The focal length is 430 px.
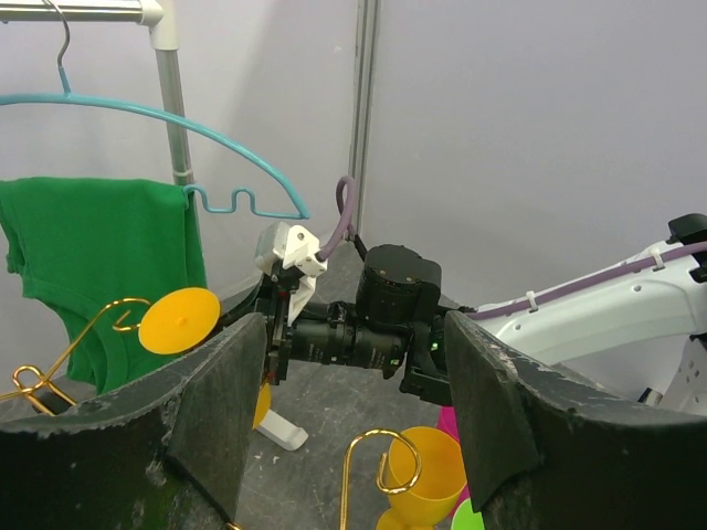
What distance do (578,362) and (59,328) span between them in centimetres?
92.2

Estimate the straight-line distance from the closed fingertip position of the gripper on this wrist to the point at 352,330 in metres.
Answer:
0.246

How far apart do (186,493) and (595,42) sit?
2.501 feet

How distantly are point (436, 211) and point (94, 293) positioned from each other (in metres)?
0.671

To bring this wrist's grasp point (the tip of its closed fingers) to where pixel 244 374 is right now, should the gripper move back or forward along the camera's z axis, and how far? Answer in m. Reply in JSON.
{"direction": "back", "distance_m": 0.029}

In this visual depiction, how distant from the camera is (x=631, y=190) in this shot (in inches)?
26.26

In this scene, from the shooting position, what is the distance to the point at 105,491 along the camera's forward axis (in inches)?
2.26

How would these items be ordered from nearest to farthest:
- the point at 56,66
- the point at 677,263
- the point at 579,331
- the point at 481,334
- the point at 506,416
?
the point at 506,416 < the point at 481,334 < the point at 677,263 < the point at 579,331 < the point at 56,66

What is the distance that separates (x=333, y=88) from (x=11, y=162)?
0.566m

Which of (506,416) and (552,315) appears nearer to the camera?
(506,416)

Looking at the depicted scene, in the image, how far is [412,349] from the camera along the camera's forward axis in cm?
38.6

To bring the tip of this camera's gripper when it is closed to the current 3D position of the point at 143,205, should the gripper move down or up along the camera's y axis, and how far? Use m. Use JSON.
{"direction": "up", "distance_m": 0.076}

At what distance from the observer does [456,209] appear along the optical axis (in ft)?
2.941

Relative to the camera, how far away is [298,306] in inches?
13.98

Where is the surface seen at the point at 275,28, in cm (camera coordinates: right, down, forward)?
(-14.3, -39.8, 72.0)

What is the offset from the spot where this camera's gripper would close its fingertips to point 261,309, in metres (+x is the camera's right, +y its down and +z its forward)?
(-0.080, 0.019, 0.210)

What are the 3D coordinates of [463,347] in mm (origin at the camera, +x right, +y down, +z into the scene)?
(29, 23, 121)

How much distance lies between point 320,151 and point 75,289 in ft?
1.948

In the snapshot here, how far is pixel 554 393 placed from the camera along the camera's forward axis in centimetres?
7.9

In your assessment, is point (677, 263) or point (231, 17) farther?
point (231, 17)

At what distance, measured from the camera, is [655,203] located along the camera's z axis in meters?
0.652

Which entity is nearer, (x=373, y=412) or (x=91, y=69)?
(x=91, y=69)

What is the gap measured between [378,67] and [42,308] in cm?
74.8

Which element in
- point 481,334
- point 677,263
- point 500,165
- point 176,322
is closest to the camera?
point 481,334

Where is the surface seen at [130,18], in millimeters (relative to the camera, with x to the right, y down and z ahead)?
(-205, -220, 380)

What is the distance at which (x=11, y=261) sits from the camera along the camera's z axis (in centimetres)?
44.1

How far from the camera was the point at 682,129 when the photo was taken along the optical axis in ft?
1.963
